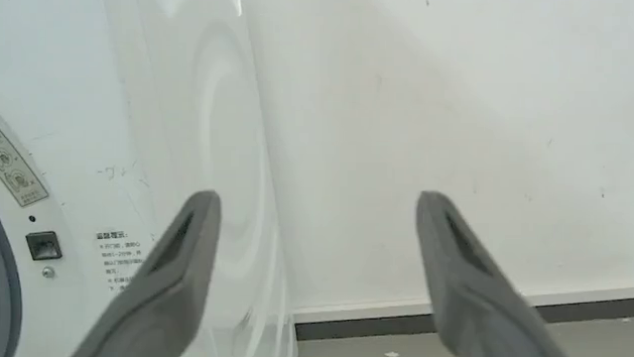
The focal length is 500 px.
1. Is the surface at column 573, row 35 more than 0.3 m from where the picture was taken?
yes
2. What's the range from the camera to the surface at column 216, row 135? Answer in m. Number only.
0.507
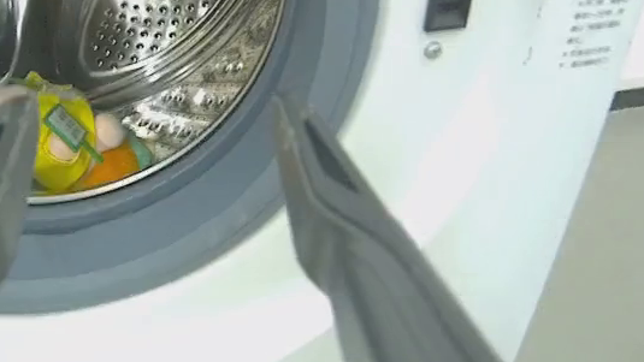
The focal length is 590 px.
3. Is the surface at column 370, row 147 more than 0.6 m from where the picture was taken?
no
4. What's the range from the camera to the surface at column 279, row 69? Answer in m. Number only.
0.333
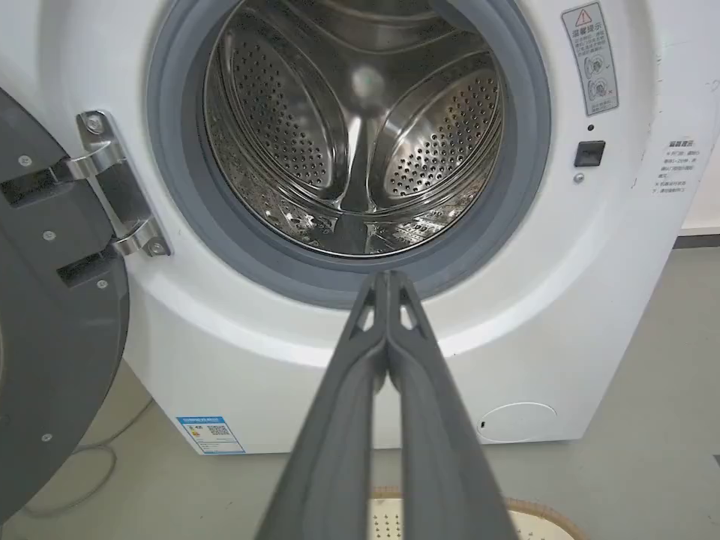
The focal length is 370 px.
5. Is the surface at column 34, row 426 more than 0.74 m from where the picture was taken?
no
6. What's the range from the camera to the surface at column 449, row 325? Answer in m. Number only.
0.427
